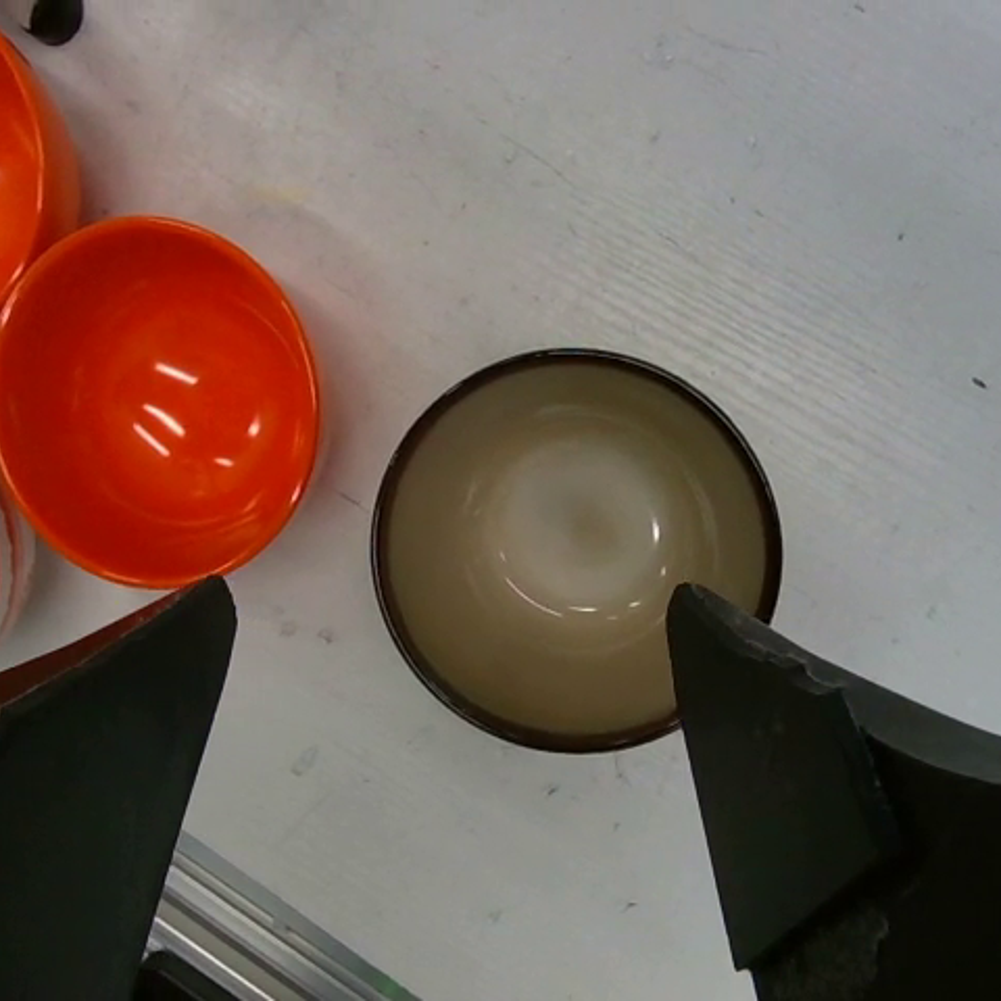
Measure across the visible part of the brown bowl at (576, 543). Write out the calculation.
True size ~ 11.2 cm
Edge pixels: (438, 699), (700, 394)
Size in pixels = sqrt((700 - 438)**2 + (699 - 394)**2) = 402 px
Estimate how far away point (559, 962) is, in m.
0.305
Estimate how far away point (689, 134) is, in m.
0.258
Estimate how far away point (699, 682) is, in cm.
13.1
